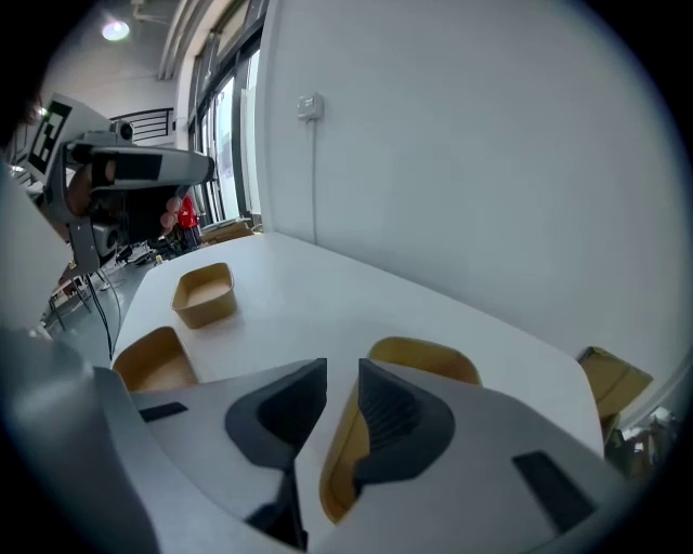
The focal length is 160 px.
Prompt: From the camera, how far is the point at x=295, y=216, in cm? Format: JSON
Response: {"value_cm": 68.3}

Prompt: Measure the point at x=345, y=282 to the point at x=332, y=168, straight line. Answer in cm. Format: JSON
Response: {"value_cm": 39.7}

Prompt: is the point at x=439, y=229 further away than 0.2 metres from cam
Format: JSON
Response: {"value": true}

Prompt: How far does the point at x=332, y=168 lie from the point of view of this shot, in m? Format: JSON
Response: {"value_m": 0.487}

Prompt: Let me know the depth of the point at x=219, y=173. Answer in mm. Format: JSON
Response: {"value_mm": 1623}

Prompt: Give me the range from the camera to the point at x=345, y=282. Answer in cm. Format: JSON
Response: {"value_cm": 37.6}

